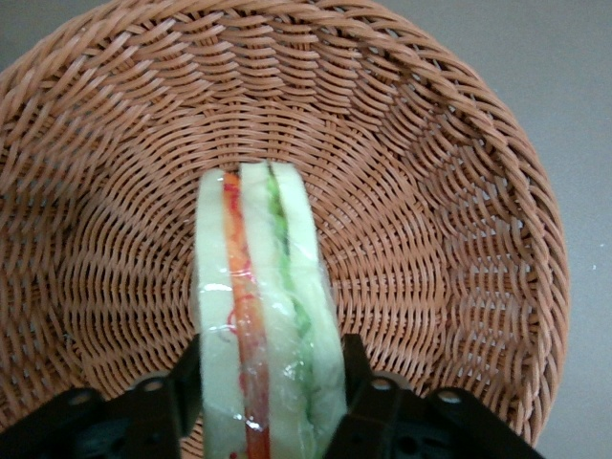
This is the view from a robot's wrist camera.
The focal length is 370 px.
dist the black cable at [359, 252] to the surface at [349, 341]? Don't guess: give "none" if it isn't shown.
none
Work out how far the basket at [449, 239] is from the camera's viewpoint. Don't guess: give "none" if it isn't shown.
20.1 cm
